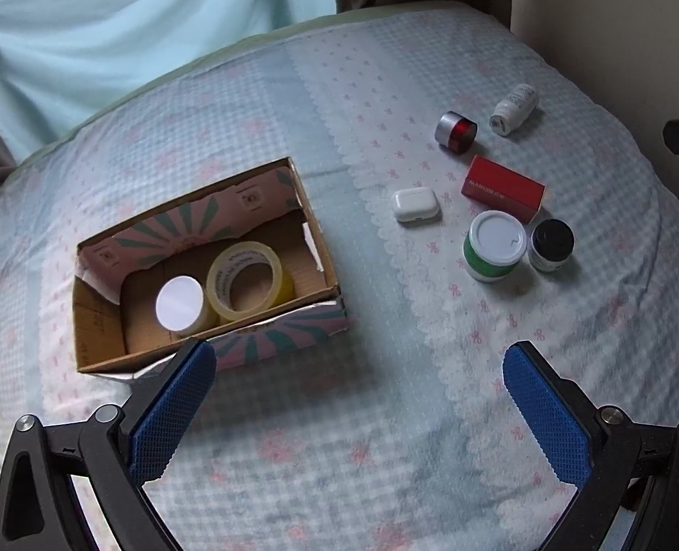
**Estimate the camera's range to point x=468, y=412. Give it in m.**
About 0.321 m

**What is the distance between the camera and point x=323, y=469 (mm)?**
About 319 mm

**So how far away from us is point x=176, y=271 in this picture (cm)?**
About 43.4 cm

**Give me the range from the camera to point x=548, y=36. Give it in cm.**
About 62.0 cm

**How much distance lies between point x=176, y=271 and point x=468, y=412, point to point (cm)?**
About 40.3 cm

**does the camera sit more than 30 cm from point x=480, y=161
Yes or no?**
Yes

